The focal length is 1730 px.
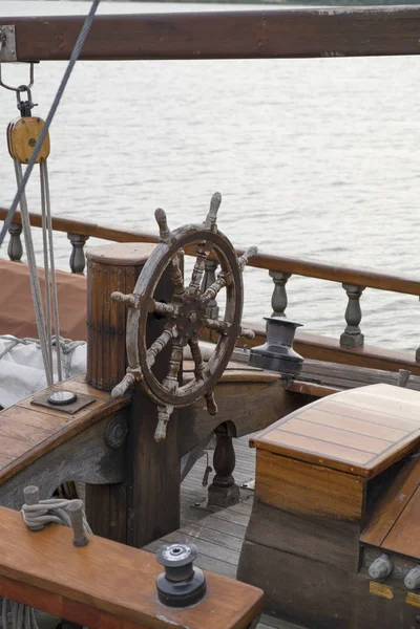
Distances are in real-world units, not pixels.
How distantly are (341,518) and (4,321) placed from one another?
3.84 metres

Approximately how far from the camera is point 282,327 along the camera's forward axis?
703 centimetres

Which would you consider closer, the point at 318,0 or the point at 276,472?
the point at 276,472

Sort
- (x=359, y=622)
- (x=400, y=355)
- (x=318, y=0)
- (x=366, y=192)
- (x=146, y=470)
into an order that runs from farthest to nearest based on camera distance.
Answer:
(x=366, y=192) → (x=400, y=355) → (x=318, y=0) → (x=146, y=470) → (x=359, y=622)

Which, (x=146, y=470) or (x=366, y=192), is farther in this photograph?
(x=366, y=192)

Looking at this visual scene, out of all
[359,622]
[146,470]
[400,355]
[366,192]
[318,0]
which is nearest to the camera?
[359,622]

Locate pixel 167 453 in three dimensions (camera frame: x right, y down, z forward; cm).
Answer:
(-14, 46, 571)

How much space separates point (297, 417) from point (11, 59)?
64.7 inches

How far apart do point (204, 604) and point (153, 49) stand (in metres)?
2.30

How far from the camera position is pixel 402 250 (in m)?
24.0

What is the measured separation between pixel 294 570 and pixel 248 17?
164 centimetres

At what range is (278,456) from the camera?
484cm

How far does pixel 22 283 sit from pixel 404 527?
4251 millimetres

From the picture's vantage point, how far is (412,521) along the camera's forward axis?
4.57 metres

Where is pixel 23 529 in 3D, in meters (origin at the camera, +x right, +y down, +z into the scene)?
(-0.45, 0.52, 4.20)

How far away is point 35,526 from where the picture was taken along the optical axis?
13.7 feet

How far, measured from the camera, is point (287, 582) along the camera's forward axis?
4.86 m

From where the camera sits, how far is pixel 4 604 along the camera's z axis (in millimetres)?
4297

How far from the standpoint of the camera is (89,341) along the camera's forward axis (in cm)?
551

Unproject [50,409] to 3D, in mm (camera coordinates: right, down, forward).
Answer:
(-486, 290, 5297)

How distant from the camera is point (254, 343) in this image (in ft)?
30.4

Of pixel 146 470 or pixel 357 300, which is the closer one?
pixel 146 470

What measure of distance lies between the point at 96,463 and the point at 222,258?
30.5 inches
